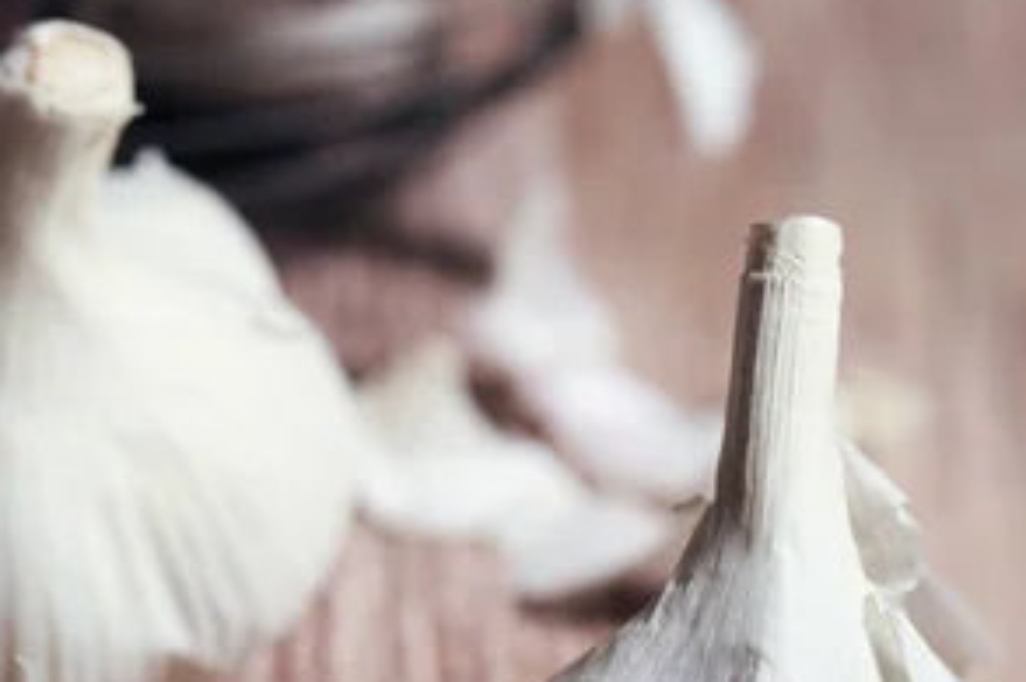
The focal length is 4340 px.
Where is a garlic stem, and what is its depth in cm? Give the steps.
Pixel: (782, 379)
Opposite edges: (768, 536), (800, 218)
Size in pixels = sqrt((800 - 768)^2 + (536 - 218)^2) = 320 px
True size: about 2.9 cm
Depth = focal length * true size / size in pixels = 4340 * 2.9 / 320 = 39.3 cm
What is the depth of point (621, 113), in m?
0.577
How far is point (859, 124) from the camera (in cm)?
57.7
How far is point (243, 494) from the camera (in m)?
0.435
